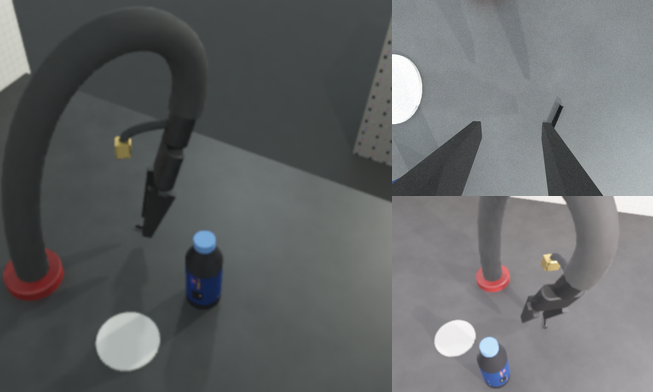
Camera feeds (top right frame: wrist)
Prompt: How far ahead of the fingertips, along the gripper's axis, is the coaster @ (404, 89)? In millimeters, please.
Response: 83mm

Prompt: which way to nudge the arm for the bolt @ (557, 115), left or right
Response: right

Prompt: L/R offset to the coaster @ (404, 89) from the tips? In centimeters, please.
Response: left by 14.3cm

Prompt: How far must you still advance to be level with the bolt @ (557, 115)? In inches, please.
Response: 1.2in

